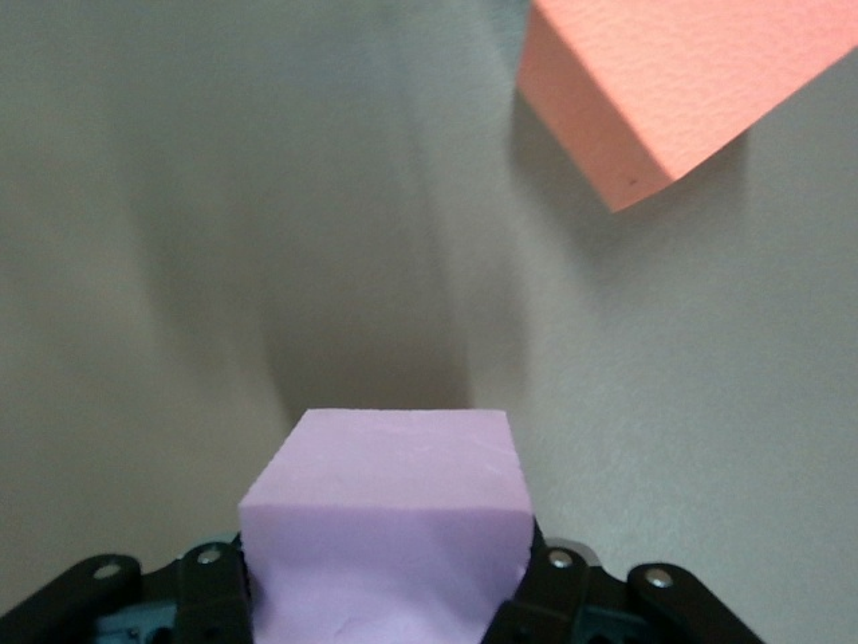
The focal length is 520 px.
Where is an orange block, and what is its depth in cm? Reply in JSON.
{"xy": [641, 86], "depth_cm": 12.8}
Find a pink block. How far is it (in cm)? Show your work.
Pixel: (389, 519)
Opposite edges: (241, 526), (531, 526)
Size in the image = 531 - 241 = 290 px
Real size: about 6.0 cm
Distance = focal length * real size / size in the image = 520 * 6.0 / 290 = 10.8 cm
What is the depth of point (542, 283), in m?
0.195
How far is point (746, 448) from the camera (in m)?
0.195
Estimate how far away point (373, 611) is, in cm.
10.9
